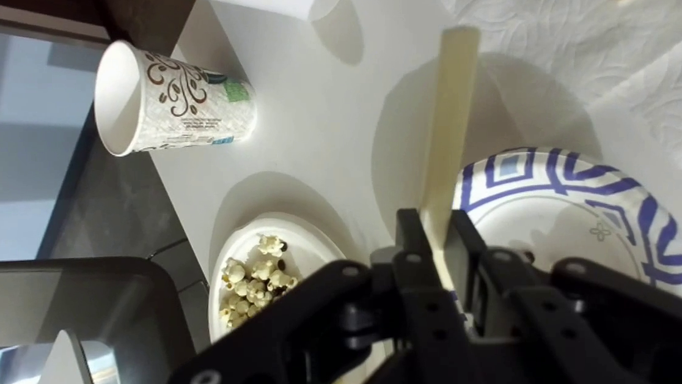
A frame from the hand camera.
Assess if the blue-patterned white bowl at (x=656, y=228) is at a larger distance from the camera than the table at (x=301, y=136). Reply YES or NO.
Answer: NO
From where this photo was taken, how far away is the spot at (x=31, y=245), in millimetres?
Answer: 2838 mm
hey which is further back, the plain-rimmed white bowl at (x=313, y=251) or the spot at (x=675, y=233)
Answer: the plain-rimmed white bowl at (x=313, y=251)
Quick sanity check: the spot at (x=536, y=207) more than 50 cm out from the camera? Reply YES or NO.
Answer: NO
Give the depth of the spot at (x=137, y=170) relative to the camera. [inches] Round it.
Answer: 88 in
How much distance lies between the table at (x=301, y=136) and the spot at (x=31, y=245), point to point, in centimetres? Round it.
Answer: 312 cm
